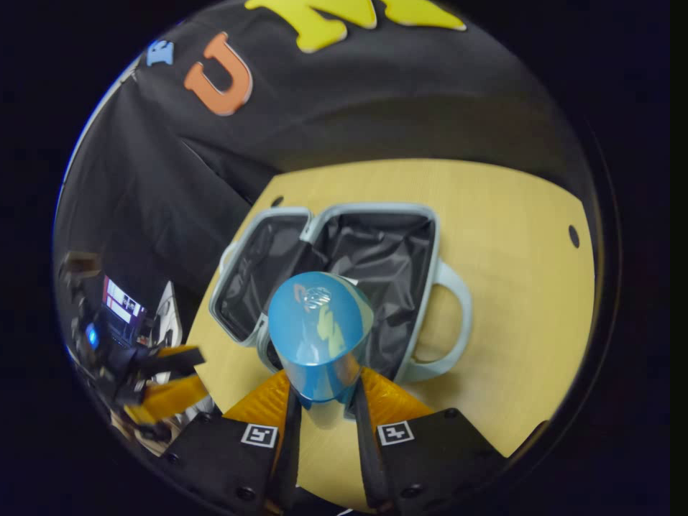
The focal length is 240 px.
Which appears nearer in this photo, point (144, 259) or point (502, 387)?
point (502, 387)

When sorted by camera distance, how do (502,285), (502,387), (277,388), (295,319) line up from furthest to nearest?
(502,285) → (502,387) → (277,388) → (295,319)

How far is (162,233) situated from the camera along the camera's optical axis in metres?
0.695

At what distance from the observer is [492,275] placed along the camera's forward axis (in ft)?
1.070

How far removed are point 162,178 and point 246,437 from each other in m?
0.751

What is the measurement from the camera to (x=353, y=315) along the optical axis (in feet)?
0.227

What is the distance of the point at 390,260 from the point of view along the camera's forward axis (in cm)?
35.4

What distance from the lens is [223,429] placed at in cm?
5.5

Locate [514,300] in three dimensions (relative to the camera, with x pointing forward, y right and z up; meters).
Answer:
(0.290, 0.266, -0.063)

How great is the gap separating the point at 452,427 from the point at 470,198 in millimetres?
463

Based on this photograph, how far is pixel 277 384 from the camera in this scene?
105 millimetres

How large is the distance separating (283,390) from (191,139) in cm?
64.6

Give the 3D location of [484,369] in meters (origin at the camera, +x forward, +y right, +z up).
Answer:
(0.260, 0.211, -0.172)

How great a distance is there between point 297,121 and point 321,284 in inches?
22.50

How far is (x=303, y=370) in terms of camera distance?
6.3cm

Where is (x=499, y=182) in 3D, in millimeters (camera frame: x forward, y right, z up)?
(397, 331, 189)

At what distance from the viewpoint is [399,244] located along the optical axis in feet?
1.190

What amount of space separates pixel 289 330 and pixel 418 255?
0.302 metres

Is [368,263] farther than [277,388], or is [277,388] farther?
[368,263]

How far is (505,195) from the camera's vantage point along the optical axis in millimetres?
378

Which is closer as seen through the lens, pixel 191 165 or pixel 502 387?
pixel 502 387

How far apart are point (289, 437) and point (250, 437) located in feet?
0.050

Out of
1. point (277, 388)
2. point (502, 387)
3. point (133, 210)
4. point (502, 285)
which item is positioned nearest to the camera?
point (277, 388)
